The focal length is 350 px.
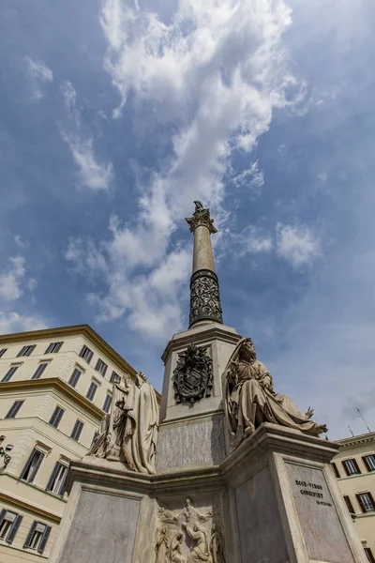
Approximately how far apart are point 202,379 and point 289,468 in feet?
10.4

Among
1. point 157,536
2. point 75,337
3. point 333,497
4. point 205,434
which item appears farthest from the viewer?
point 75,337

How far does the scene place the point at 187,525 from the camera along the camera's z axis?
17.9 feet

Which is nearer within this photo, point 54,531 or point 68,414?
point 54,531

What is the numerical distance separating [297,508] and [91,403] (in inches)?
1020

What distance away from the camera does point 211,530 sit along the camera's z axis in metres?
5.32

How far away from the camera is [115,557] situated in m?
5.17

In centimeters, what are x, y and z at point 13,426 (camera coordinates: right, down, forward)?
(-1176, 979, 2352)

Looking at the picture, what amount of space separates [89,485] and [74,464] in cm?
42

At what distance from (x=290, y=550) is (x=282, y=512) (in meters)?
0.38

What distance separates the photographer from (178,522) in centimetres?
561

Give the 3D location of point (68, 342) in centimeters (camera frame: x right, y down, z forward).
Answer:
(-1046, 533, 3067)

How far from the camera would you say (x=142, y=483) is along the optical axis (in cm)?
602

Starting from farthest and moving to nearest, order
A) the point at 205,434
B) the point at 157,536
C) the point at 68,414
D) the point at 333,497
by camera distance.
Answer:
the point at 68,414 > the point at 205,434 > the point at 157,536 > the point at 333,497

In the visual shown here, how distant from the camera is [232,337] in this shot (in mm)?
8672

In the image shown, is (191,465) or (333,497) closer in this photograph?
(333,497)

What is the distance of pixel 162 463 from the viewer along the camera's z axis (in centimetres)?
659

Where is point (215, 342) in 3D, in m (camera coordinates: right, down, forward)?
(0.67, 1.47, 8.48)

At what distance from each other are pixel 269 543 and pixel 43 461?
22.7 m

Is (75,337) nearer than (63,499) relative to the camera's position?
No

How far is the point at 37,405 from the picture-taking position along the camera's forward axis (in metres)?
24.6

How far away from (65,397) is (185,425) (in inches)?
874

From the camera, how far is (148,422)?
6.94m
